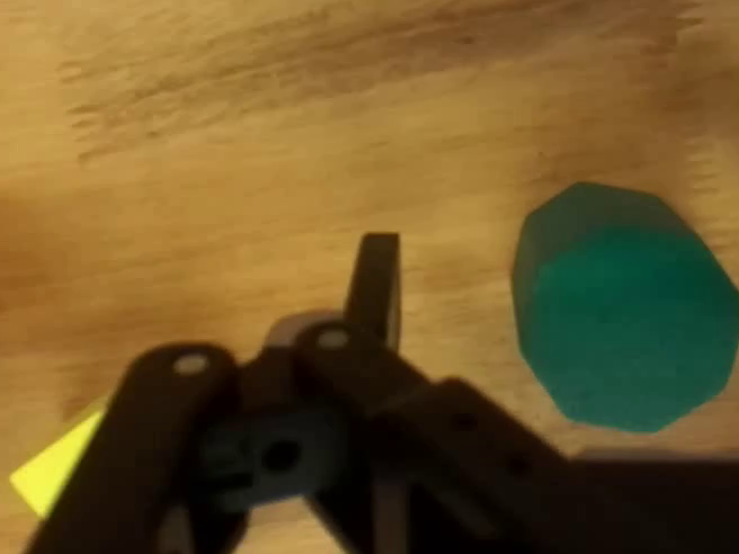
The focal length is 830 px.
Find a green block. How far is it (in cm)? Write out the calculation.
Location: (634, 327)
Opposite edges: (531, 369), (706, 246)
Size in the image = sqrt((706 - 531)^2 + (369 - 246)^2) = 214 px
Actual size ≈ 3.7 cm
Depth = focal length * actual size / size in the image = 830 * 3.7 / 214 = 14.4 cm
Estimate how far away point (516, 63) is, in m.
0.173
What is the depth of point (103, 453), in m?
0.093
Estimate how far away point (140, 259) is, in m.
0.184
